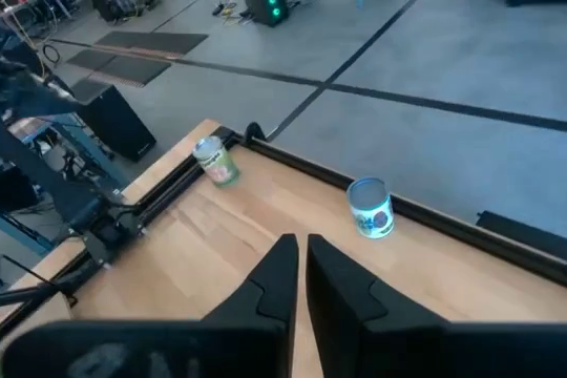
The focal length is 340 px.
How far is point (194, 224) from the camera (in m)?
0.737
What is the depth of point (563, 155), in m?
1.473
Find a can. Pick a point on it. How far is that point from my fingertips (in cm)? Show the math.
Where the fingertips would meet: pixel (304, 244), depth ≈ 10.9 cm
Can: pixel (369, 197), depth ≈ 52.0 cm
Forward = object depth - fingertip depth = 52.0 - 10.9 = 41.1 cm
Right of the fingertips ≈ 13.8 cm
Down from the fingertips ≈ -0.2 cm
Distance = √(forward² + right² + down²) = √(41.1² + 13.8² + (-0.2)²) = 43.4 cm
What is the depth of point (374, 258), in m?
0.536
